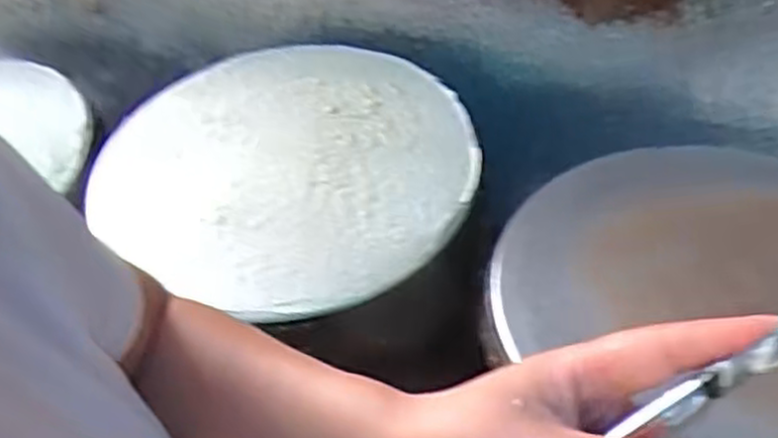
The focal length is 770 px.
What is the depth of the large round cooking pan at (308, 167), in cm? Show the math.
Endpoints: (86, 184), (480, 182)
Physical size ≈ 40.6 cm
Apparent size = √((480 − 86)² + (184 − 182)²) = 394 px
Distance = focal length × physical size ÷ apparent size = 770 × 40.6 ÷ 394 = 79.3 cm
